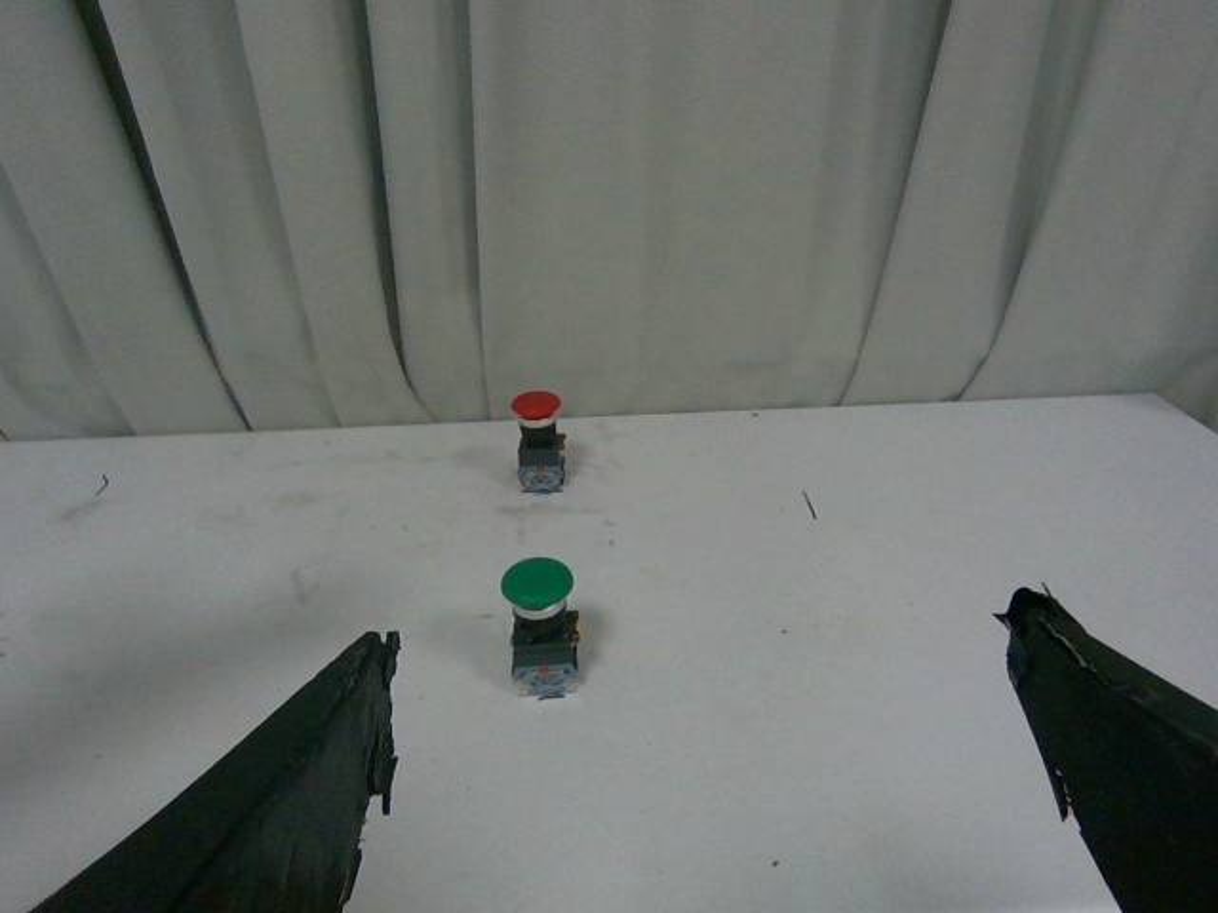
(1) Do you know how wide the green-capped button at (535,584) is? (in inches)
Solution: 1.5 inches
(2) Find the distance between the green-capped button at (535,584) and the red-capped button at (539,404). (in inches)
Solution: 8.2 inches
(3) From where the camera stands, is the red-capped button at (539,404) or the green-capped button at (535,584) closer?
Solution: the green-capped button
